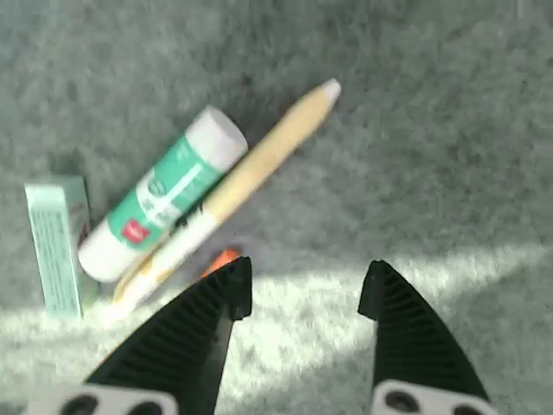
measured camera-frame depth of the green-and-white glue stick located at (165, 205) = 6in
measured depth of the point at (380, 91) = 6in
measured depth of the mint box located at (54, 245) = 6in
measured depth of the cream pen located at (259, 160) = 6in
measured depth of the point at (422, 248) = 7in
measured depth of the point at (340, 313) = 7in
